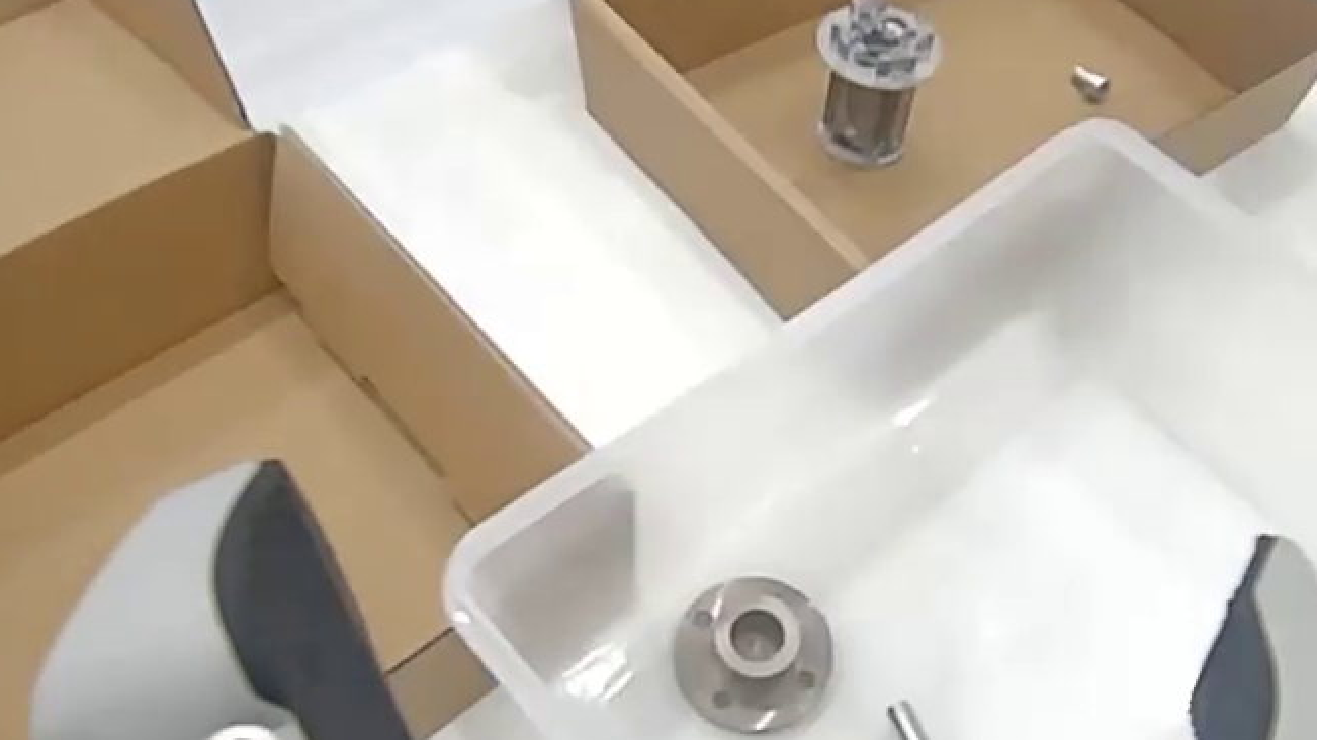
**Question:** Turned upside down by a half turn, would the image show the upright cylindrical hub in its left half?
**Answer:** yes

**Question:** If pixels are streamed from the bottom row upward, does the upright cylindrical hub arrive after the flanged disc?
**Answer:** yes

**Question:** If the camera were level and pointing due north, would the upright cylindrical hub be toward the west or east?
**Answer:** east

